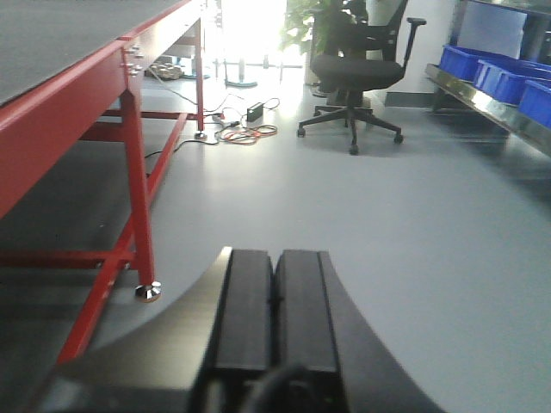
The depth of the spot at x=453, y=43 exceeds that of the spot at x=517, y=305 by 1.46 m.
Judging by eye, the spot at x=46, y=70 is 0.65 m from the camera.
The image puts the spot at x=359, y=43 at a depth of 2.64 m.
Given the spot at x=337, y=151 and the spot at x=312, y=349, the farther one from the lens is the spot at x=337, y=151.
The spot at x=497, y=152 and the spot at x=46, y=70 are 2.52 m apart.
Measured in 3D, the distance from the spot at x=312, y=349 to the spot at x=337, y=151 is 2.40 m.
